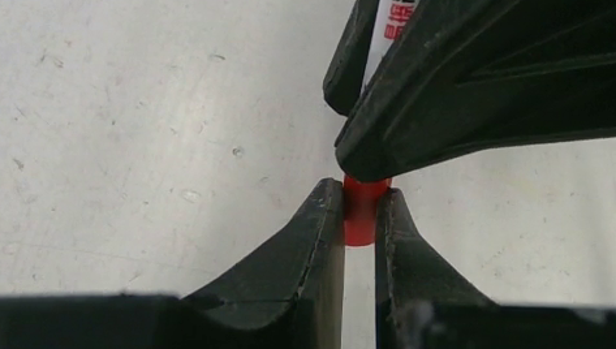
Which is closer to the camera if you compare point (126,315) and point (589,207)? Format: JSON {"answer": "point (126,315)"}
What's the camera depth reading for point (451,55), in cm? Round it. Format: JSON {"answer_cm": 8}
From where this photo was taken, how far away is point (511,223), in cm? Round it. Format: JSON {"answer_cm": 20}
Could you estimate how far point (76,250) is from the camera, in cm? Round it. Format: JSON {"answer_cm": 17}
